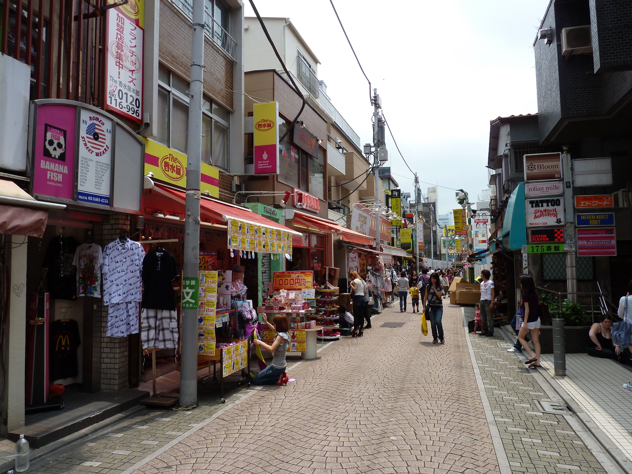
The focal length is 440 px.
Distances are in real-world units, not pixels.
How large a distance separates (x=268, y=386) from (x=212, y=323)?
1704 millimetres

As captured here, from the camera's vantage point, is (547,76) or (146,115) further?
(547,76)

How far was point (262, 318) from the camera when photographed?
37.9ft

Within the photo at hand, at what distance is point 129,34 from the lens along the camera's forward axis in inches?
318

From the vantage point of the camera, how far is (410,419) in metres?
5.78

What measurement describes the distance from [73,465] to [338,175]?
80.3ft

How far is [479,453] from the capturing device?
470cm

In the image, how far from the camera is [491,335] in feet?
43.0

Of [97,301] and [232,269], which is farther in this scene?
[232,269]

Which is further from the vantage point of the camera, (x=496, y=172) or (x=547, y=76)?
(x=496, y=172)

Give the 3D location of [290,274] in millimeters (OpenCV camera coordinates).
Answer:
(-648, 951, 11008)

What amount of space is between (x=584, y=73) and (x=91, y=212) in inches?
457

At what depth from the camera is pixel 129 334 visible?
715cm

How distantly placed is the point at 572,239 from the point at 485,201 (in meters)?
27.0

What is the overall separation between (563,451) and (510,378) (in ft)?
11.1

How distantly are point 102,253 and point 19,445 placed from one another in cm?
309

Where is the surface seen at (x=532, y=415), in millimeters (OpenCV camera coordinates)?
(3008, 2476, 6062)

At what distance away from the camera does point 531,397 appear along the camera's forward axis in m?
6.91

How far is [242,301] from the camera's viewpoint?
26.9 ft

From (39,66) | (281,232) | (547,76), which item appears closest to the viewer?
(39,66)

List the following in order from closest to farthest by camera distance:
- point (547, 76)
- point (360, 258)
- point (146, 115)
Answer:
point (146, 115) → point (547, 76) → point (360, 258)

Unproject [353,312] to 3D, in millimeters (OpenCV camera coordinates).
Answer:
(1167, 2357, 13625)

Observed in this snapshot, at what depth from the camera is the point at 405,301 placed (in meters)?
20.0
